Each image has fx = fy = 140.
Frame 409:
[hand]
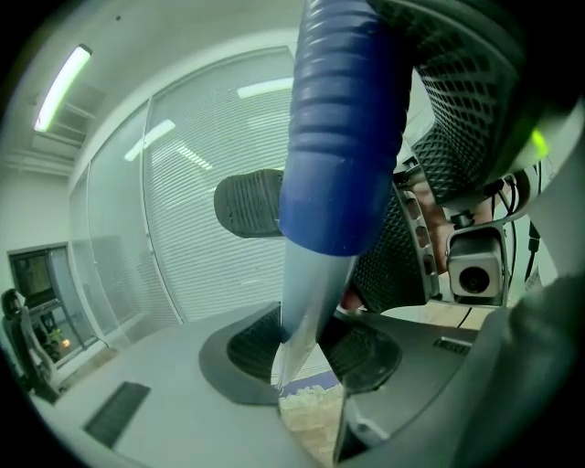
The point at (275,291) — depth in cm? 68.6 cm.
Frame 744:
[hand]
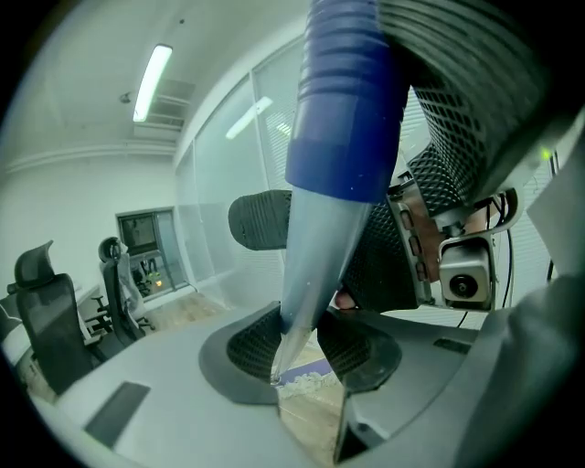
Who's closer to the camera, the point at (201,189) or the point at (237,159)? The point at (237,159).
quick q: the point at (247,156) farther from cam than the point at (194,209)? No.
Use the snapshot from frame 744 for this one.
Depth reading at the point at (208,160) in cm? 124.5 cm.
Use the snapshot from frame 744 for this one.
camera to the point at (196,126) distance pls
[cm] 134.8 cm.
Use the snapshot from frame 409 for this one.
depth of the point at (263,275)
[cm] 67.9 cm.
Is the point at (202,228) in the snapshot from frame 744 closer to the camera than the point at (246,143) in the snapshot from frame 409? No.
